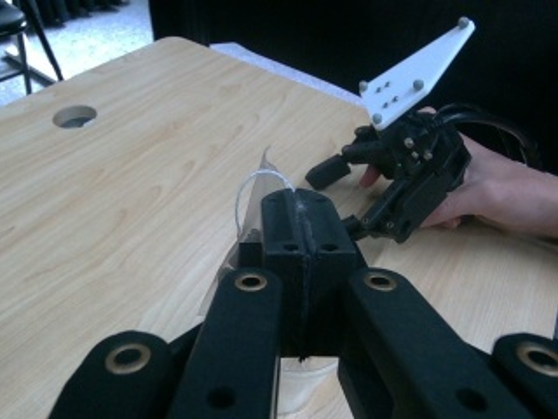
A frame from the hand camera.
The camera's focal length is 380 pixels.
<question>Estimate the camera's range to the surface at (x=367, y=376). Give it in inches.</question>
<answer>Around 2.9 in</answer>
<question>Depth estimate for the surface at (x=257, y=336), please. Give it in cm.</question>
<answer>Around 6.0 cm</answer>
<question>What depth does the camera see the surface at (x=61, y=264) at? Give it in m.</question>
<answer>Around 0.297 m</answer>
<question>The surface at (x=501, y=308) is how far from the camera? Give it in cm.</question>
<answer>Around 31.2 cm</answer>
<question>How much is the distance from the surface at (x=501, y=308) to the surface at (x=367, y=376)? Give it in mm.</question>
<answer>Around 292 mm</answer>
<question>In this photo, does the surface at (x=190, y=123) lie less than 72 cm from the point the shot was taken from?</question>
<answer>Yes</answer>
